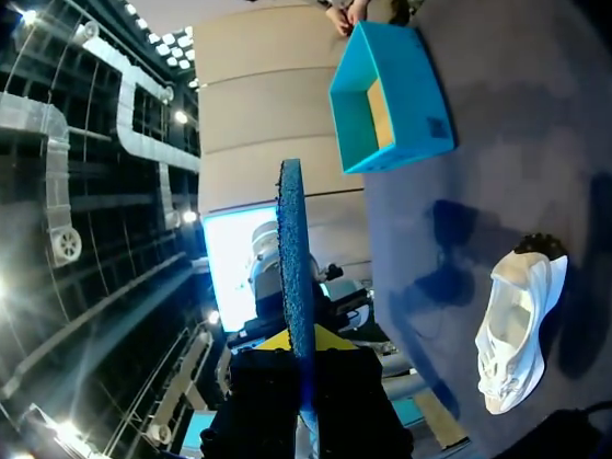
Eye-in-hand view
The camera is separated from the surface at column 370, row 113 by 69.2cm.
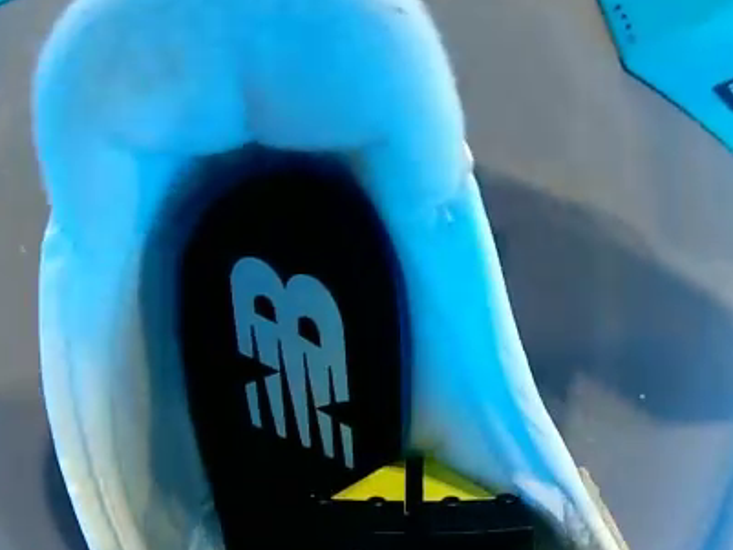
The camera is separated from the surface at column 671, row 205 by 20.7cm.
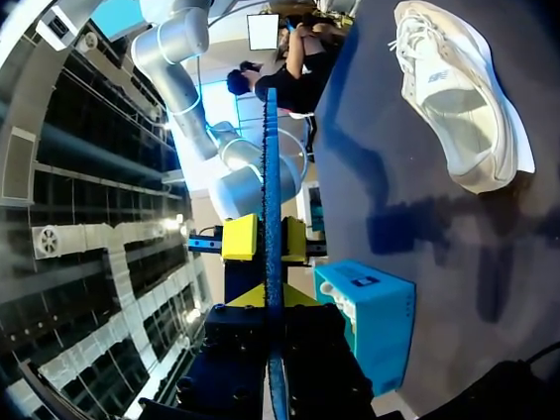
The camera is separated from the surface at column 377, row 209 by 48.8cm.
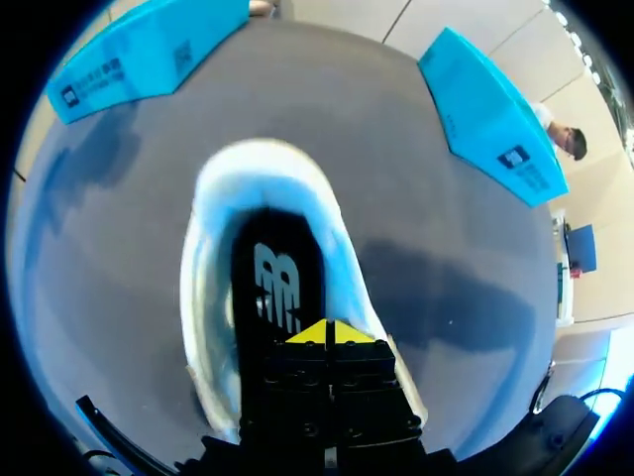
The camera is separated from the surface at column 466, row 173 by 26.5cm.
